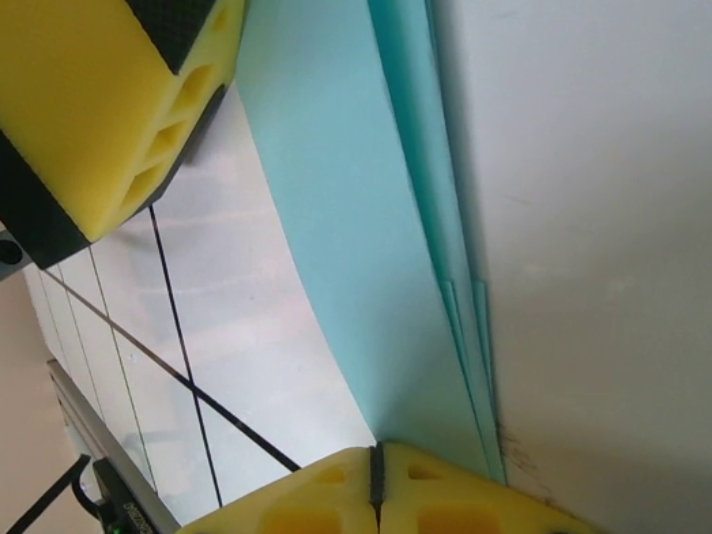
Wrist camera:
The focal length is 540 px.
The camera is separated from point column 463, row 38 by six centimetres.
Along the camera's viewing axis, the turquoise paper seen at column 342, row 192 is eight centimetres out.
Point column 52, row 313 lies at a distance from point column 155, row 74 of about forty centimetres.
From where the picture was taken, point column 223, row 53 is about nine centimetres away.
Judging by eye, point column 52, row 313 is forty-two centimetres from the camera.
The distance between the lens and point column 334, row 108 is eight centimetres.
Point column 375, row 72 has a depth from the camera of seven centimetres.
